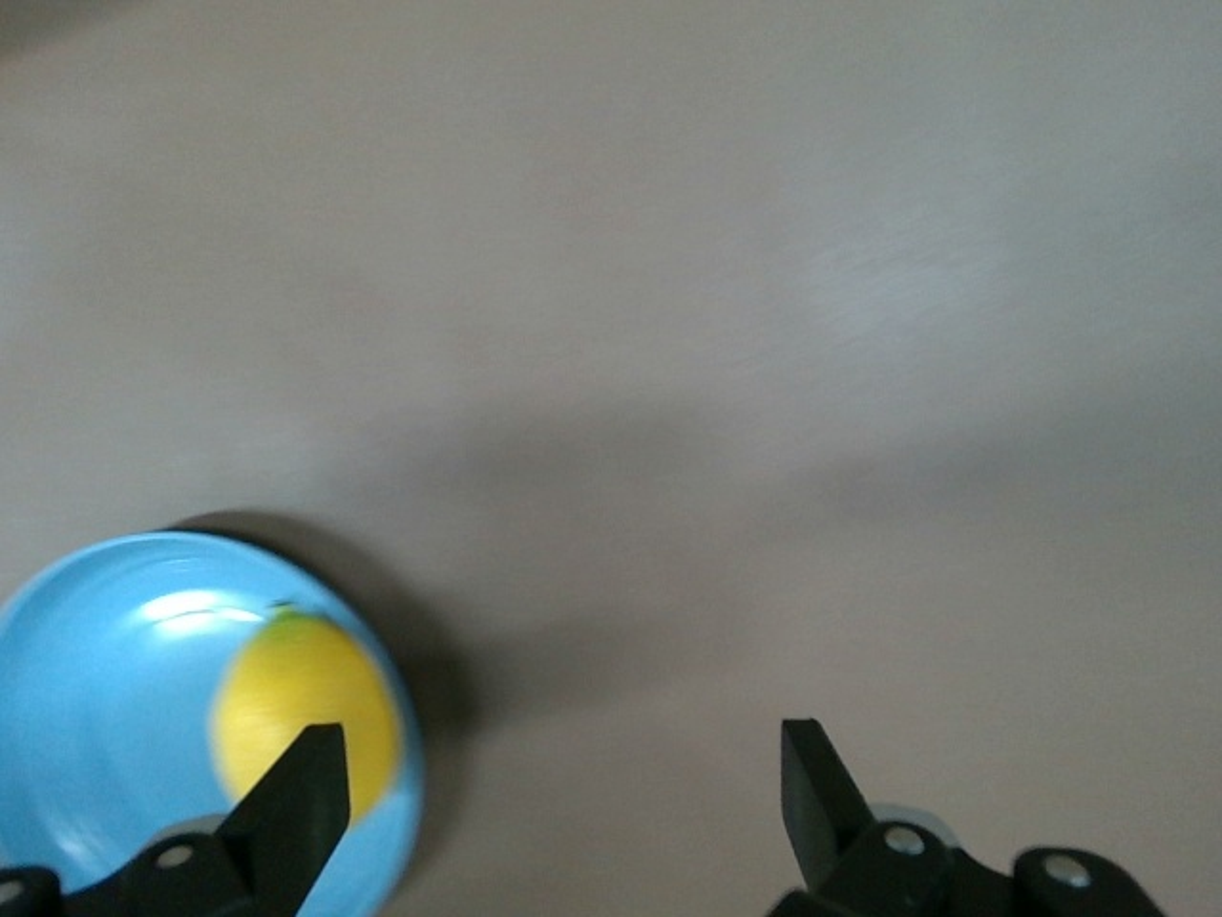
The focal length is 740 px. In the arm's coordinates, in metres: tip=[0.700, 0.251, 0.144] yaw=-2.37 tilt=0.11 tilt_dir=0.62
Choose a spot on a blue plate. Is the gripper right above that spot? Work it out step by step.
Blue plate: pixel (121, 639)
Where the gripper would land: (623, 570)
Offset right in the picture ≈ -0.217 m
Offset up in the picture ≈ -0.029 m
Picture right, in the arm's axes = (cos(yaw), sin(yaw)) = (cos(-2.37), sin(-2.37)) = (-0.717, -0.697)
Picture up, in the arm's axes = (-sin(yaw), cos(yaw)) = (0.697, -0.717)
Move = offset right * picture right + offset up * picture up = -0.217 * (-0.717, -0.697) + (-0.029) * (0.697, -0.717) = (0.135, 0.172) m
Target = tip + move = (0.700, 0.251) + (0.135, 0.172) = (0.835, 0.423) m
Distance to move = sqrt(0.135^2 + 0.172^2) = 0.219 m
Lined up (within 0.02 m)? 0.219 >= 0.02, so no
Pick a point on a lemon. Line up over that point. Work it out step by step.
Lemon: pixel (302, 673)
Where the gripper would land: (623, 570)
Offset right in the picture ≈ -0.116 m
Offset up in the picture ≈ -0.028 m
Picture right, in the arm's axes = (cos(yaw), sin(yaw)) = (cos(-2.37), sin(-2.37)) = (-0.717, -0.697)
Picture up, in the arm's axes = (-sin(yaw), cos(yaw)) = (0.697, -0.717)
Move = offset right * picture right + offset up * picture up = -0.116 * (-0.717, -0.697) + (-0.028) * (0.697, -0.717) = (0.064, 0.101) m
Target = tip + move = (0.700, 0.251) + (0.064, 0.101) = (0.764, 0.352) m
Distance to move = sqrt(0.064^2 + 0.101^2) = 0.120 m
Already lined up (within 0.02 m)? 0.120 >= 0.02, so no
